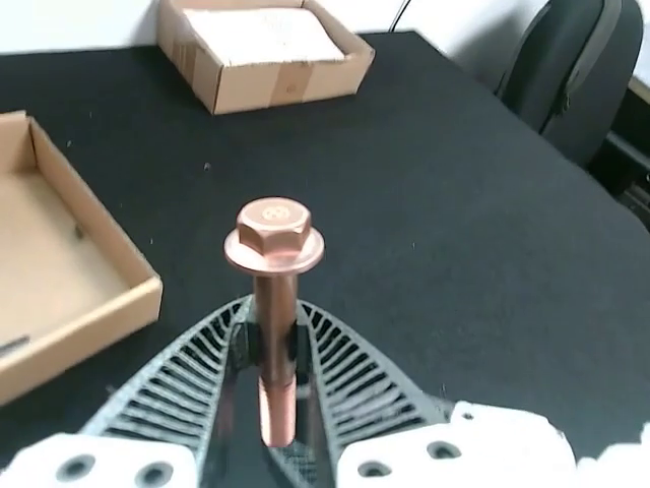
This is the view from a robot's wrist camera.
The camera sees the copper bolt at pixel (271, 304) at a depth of 10.8 centimeters.
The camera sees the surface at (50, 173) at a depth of 31.4 centimeters.
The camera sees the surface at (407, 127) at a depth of 55.8 centimeters.
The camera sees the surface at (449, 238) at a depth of 44.6 centimeters.
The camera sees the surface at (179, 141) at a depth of 39.7 centimeters.
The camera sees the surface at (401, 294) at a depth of 37.5 centimeters.
